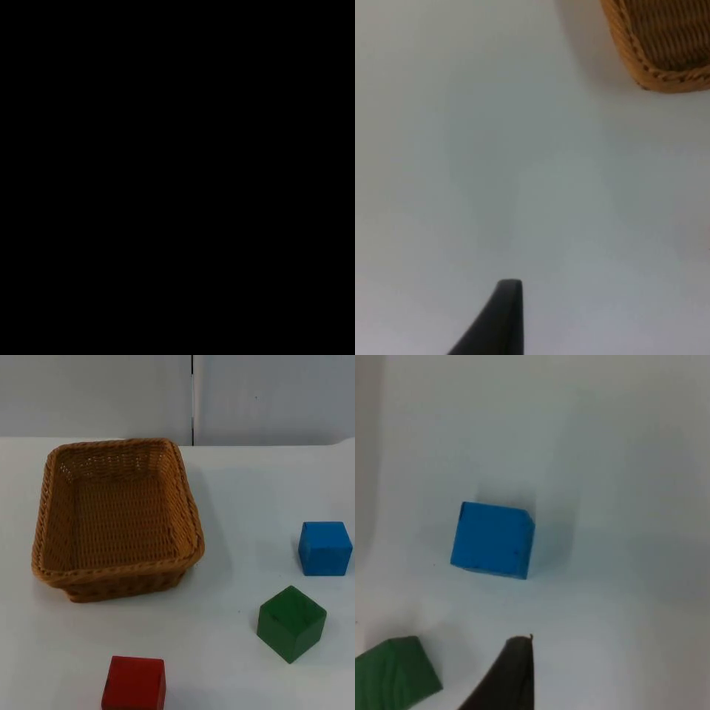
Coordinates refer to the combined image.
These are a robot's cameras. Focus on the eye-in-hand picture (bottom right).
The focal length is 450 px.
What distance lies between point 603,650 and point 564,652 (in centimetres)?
3.1

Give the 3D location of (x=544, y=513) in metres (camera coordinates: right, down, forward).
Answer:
(0.010, -0.016, 0.383)

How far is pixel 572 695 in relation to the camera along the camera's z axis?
351 millimetres

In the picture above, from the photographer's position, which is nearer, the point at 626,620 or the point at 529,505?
the point at 626,620

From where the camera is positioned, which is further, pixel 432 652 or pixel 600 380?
pixel 600 380

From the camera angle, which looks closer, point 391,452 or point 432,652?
point 432,652

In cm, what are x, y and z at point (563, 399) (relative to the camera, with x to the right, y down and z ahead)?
(2.8, -11.7, 40.2)

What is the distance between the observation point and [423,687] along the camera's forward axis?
33.6cm

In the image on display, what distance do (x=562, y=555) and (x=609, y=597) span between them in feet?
0.17

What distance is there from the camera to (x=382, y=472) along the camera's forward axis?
412 mm

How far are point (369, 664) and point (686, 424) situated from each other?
31.3cm

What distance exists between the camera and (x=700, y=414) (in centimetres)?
38.1

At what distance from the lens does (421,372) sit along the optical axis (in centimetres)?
42.7

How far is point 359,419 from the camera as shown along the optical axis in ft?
1.40

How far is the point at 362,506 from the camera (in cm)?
40.8

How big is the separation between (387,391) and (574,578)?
24.4 cm

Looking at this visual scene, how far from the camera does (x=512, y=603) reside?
1.220 feet

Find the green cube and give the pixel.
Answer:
(387,677)

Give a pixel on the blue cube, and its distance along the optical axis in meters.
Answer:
(492,541), 0.332 meters
